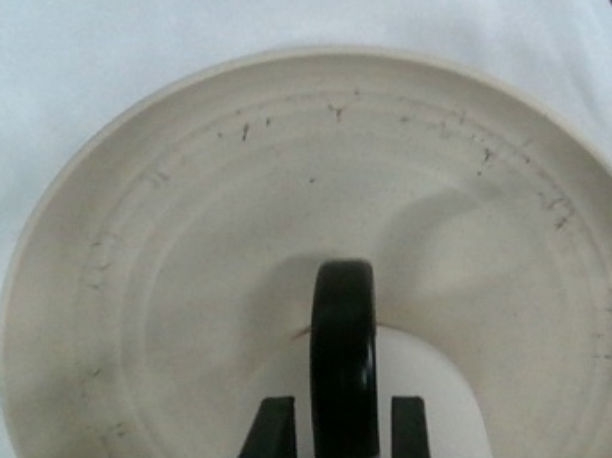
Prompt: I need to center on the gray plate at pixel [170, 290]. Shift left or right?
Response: Left

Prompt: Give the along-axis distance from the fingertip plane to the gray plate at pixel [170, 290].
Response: 3.2 inches

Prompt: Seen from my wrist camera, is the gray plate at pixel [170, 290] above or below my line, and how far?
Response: Up by 0.5 inches

